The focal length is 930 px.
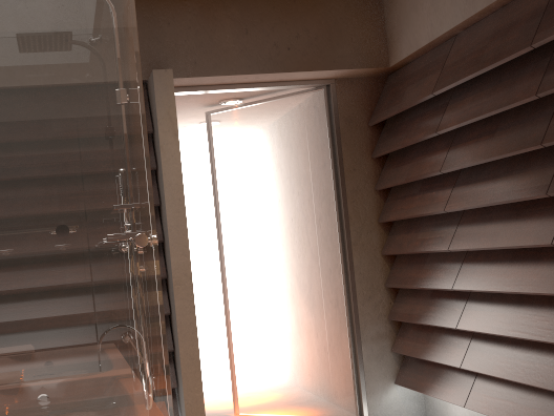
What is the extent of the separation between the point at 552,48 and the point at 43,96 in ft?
6.36

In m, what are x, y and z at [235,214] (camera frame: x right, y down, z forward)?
(-0.26, 0.04, 5.90)

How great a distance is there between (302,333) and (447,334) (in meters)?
1.12

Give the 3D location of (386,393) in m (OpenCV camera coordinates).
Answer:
(0.64, 1.08, 5.38)

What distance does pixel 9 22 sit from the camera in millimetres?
2878

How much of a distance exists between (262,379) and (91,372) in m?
3.03

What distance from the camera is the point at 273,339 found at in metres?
5.74

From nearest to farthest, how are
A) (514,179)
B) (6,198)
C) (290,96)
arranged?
(6,198), (514,179), (290,96)

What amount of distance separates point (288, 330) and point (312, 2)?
1.95 metres

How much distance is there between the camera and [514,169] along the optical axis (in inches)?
154

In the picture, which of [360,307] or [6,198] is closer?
[6,198]

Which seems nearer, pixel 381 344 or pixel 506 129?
pixel 506 129

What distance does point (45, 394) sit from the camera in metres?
2.83

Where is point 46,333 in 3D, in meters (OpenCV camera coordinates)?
(-0.70, 0.38, 2.84)

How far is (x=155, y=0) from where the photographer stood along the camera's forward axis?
4.98 m

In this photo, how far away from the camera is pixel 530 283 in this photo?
3.74m

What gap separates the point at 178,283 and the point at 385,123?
5.43 ft

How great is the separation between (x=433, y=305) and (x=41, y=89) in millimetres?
2639

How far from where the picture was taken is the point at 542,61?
3.62 metres

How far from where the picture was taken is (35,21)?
289 centimetres

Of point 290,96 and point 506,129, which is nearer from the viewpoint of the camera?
point 506,129

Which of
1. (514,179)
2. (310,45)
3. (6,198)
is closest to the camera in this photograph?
(6,198)

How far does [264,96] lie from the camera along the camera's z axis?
581cm
